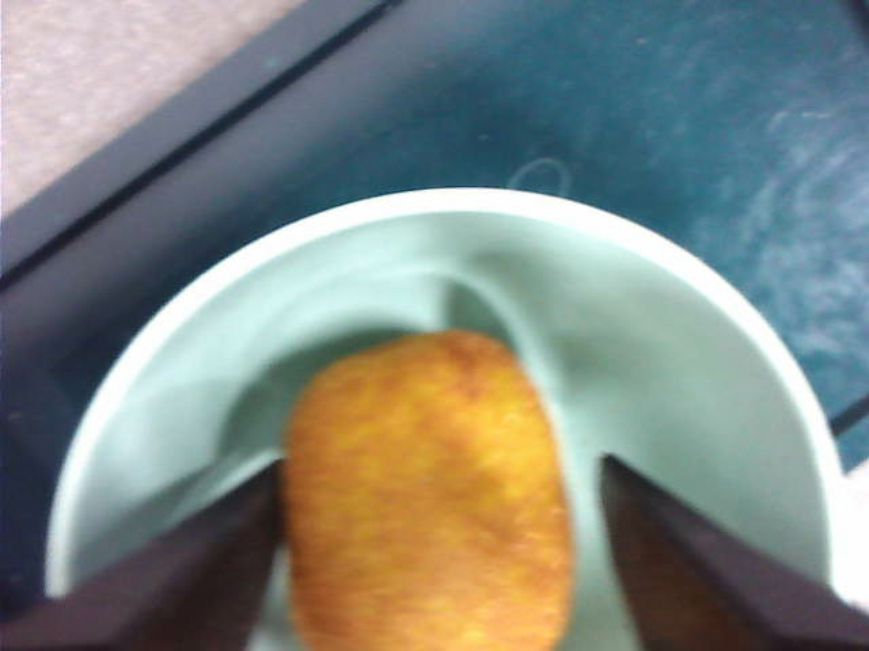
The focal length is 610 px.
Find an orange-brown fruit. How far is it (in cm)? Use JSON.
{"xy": [427, 522], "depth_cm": 9.8}
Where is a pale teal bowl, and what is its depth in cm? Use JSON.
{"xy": [656, 369], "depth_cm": 12.3}
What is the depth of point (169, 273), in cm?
14.4
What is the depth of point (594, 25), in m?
0.143
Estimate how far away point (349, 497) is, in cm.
9.9
